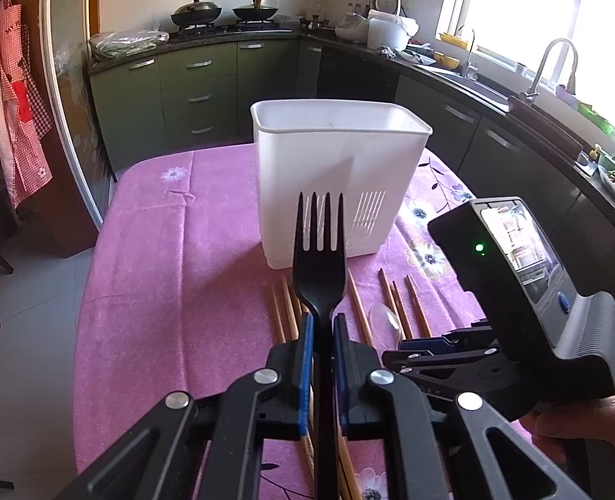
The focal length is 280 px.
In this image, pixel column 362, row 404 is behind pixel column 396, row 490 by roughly 2.9cm.
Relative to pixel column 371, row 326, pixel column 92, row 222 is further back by 78.1cm.
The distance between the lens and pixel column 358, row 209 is 25.4cm.
